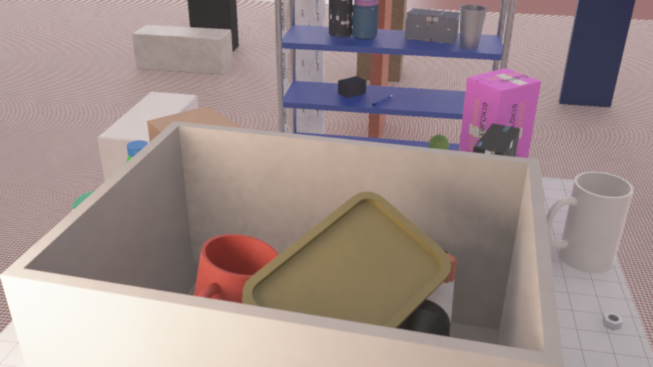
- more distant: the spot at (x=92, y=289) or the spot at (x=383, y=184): The spot at (x=383, y=184)
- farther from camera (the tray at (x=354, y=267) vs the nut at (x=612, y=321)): The nut
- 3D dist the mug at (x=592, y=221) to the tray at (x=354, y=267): 40.6cm
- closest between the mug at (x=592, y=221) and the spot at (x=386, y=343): The spot at (x=386, y=343)
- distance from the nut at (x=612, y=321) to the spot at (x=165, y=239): 52.5cm
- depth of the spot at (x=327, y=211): 73.7cm
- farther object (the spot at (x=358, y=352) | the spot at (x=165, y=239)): The spot at (x=165, y=239)
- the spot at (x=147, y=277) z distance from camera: 69.8cm
